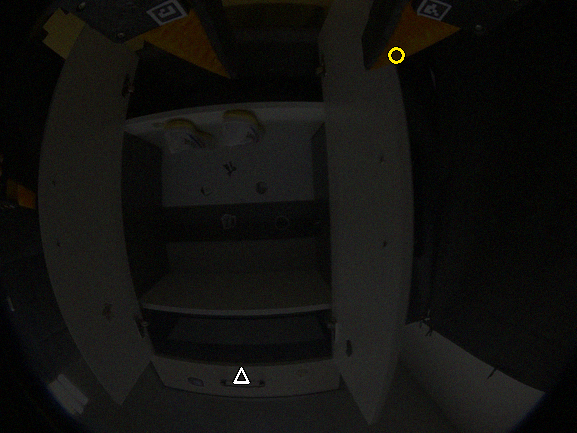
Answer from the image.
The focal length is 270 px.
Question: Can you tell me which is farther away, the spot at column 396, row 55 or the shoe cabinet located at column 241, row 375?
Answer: the shoe cabinet located at column 241, row 375

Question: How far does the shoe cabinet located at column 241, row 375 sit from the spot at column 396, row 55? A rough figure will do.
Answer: 76 centimetres

